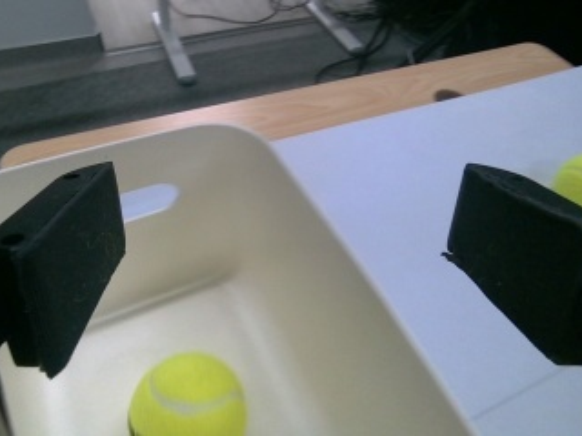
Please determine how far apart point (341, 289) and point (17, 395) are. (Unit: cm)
About 21.3 centimetres apart.

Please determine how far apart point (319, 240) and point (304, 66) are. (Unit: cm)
About 167.8 centimetres apart.

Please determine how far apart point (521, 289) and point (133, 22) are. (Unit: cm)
About 204.8 centimetres apart.

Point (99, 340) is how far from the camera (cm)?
Close to 27.1 centimetres.

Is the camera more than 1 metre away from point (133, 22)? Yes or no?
yes

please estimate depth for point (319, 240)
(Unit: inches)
I'd estimate 7.6 inches.

